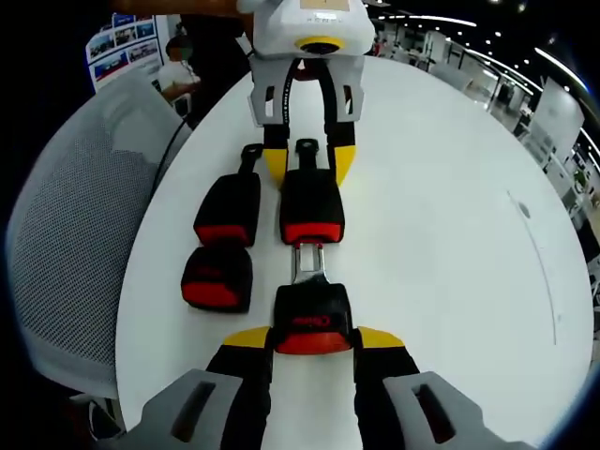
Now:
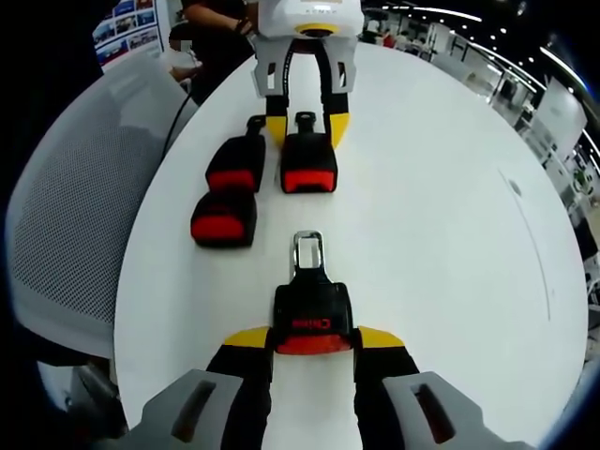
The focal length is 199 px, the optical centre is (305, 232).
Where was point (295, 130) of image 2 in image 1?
[296, 165]
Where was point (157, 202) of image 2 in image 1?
[148, 246]
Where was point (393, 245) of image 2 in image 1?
[404, 303]
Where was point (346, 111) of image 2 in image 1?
[352, 142]
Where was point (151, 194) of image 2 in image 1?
[142, 235]
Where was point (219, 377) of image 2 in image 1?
on the gripper
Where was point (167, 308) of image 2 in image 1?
[165, 365]
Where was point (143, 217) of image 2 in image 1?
[135, 262]
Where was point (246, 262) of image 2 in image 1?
[242, 324]
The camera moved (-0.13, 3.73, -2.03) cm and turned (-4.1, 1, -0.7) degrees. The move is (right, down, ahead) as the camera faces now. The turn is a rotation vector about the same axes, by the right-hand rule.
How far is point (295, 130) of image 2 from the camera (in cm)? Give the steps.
Same point in image 1: (296, 165)
Lens distortion: too large to triangulate
Depth by eye ≈ 24.4 cm
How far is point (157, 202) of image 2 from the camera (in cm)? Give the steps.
Same point in image 1: (148, 246)
Lens distortion: too large to triangulate
Depth by eye ≈ 18.9 cm
